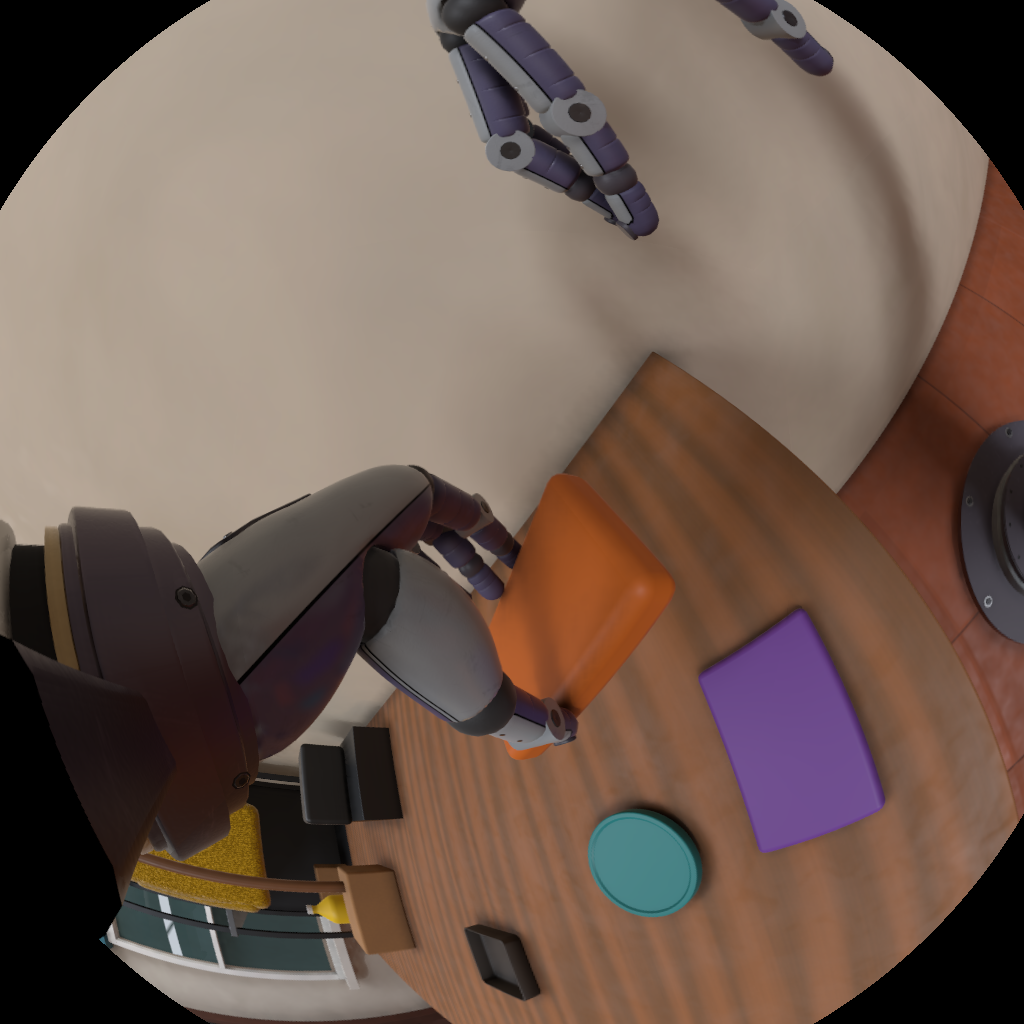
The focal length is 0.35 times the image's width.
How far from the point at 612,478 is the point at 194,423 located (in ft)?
1.390

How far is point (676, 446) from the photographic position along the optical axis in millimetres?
286

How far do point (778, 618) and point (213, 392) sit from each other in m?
0.484

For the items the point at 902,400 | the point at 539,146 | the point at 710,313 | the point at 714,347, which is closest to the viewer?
the point at 539,146

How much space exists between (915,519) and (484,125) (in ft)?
3.737

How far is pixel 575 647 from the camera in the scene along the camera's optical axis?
13.8 centimetres

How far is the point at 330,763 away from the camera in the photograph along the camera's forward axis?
0.664 m

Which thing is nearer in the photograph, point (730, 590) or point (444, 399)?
point (730, 590)

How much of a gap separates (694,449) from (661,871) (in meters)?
0.348

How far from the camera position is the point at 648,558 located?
0.411ft

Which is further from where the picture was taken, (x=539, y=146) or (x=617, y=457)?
(x=617, y=457)

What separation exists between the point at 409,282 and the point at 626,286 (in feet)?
0.638

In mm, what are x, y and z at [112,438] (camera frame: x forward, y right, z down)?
(206, -433, -80)

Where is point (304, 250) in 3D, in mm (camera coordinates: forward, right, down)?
(190, -159, -201)

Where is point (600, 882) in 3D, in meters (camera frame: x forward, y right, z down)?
(0.187, 0.078, 0.327)

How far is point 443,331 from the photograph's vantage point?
272mm

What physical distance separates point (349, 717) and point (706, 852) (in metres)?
0.947

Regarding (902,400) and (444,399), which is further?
(902,400)

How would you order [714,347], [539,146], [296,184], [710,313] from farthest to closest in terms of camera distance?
[714,347] > [710,313] > [296,184] > [539,146]

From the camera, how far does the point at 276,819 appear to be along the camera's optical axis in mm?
1193

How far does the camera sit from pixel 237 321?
0.675ft

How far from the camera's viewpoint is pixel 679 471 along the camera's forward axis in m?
0.279

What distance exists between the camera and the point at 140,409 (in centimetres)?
20.7
